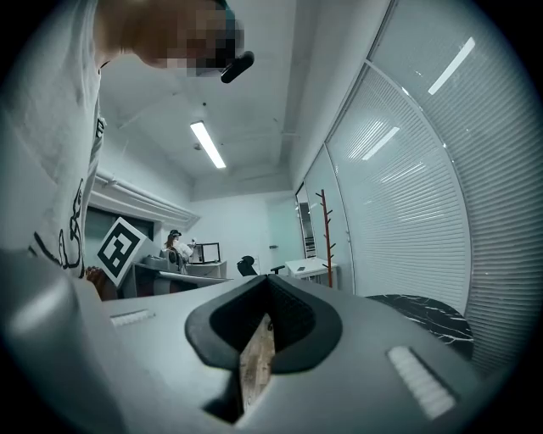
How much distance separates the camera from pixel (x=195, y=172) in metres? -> It's about 3.60 m away.
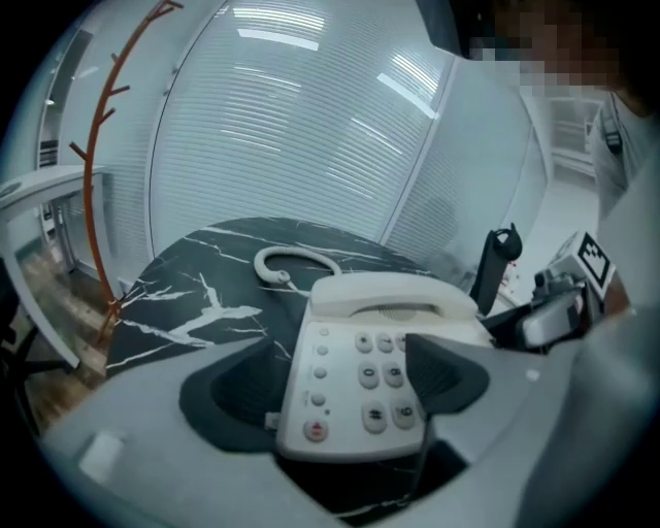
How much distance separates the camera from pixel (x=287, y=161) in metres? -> It's about 0.51 m away.
